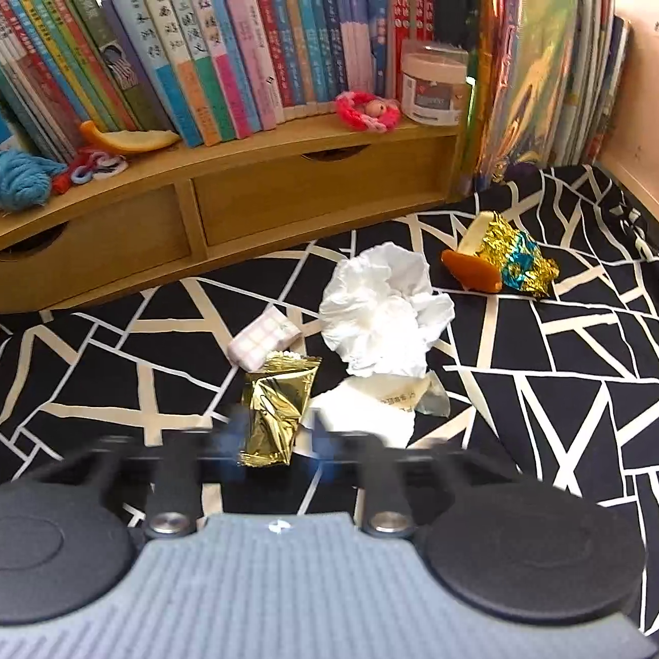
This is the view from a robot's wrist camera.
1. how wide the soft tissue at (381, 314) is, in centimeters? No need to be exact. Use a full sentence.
For the soft tissue at (381, 314), the width is 7 centimeters.
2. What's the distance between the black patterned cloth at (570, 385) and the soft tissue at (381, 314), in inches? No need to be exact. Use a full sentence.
From the black patterned cloth at (570, 385) to the soft tissue at (381, 314) it is 5 inches.
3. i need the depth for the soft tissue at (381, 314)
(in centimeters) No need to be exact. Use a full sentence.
The camera sees the soft tissue at (381, 314) at a depth of 20 centimeters.
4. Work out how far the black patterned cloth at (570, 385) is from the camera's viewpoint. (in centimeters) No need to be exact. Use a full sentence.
The black patterned cloth at (570, 385) sits 19 centimeters from the camera.
